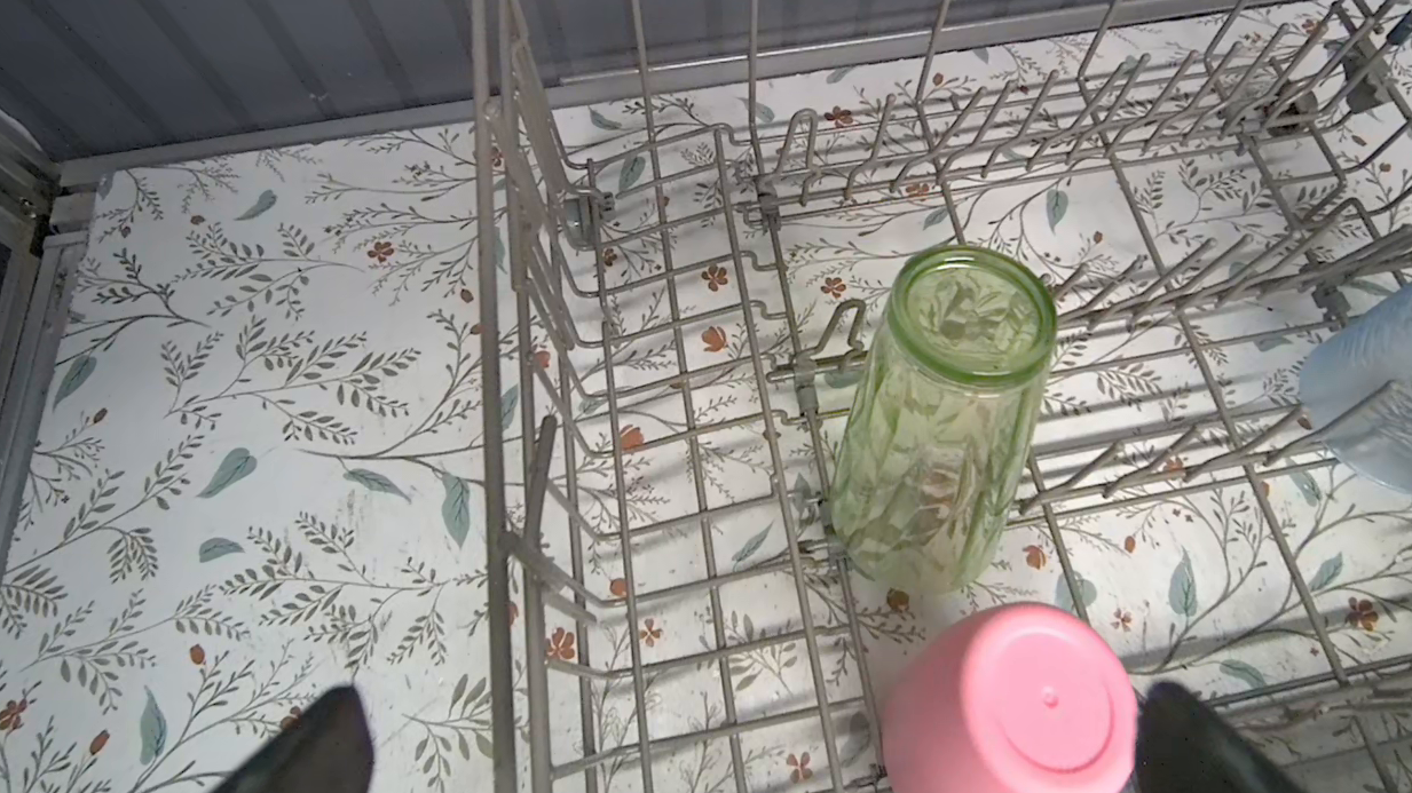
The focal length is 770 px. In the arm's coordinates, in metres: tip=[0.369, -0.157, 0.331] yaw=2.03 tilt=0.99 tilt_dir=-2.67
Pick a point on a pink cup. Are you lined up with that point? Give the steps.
Pink cup: at (1014, 710)
Where the gripper would land, going straight down: (748, 761)
Offset right in the image ≈ 0.086 m
Offset up in the image ≈ 0.011 m
Image right, in the arm's axes = (cos(yaw), sin(yaw)) = (cos(2.03), sin(2.03)) = (-0.443, 0.896)
Image up, in the arm's axes = (-sin(yaw), cos(yaw)) = (-0.896, -0.443)
Move = offset right × image right + offset up × image up = 0.086 × (-0.443, 0.896) + 0.011 × (-0.896, -0.443) = (-0.048, 0.072) m
Goal = tip + move = (0.369, -0.157) + (-0.048, 0.072) = (0.321, -0.085) m
Distance to move = √((-0.048)² + 0.072²) = 0.087 m
Lined up (within 0.02 m)? 0.087 ≥ 0.02, so no
